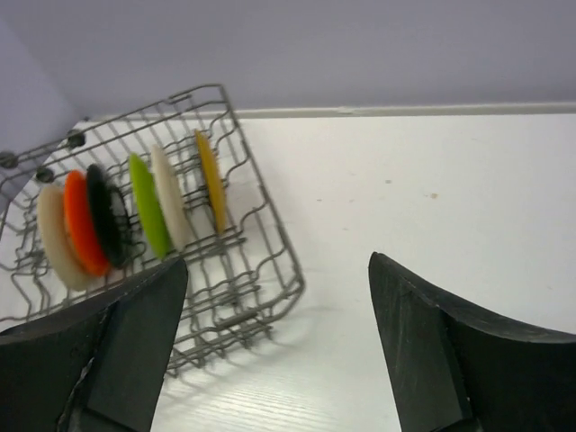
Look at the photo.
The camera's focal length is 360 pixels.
What's the distance to the spot at pixel (361, 159) from the camera position (mm)?
=> 562mm.
What's the distance to the spot at pixel (524, 260) from the camera position (mm)?
=> 410mm.
What's the distance to the spot at pixel (367, 236) from the camera position (mm)?
=> 474mm.
What's the distance to the spot at pixel (315, 393) from the camera position (mm)?
=> 370mm.
What's the distance to the spot at pixel (18, 223) from the camera position (mm)?
=> 638mm.
What's the distance to the spot at pixel (187, 212) from the camera position (mm)?
=> 564mm.
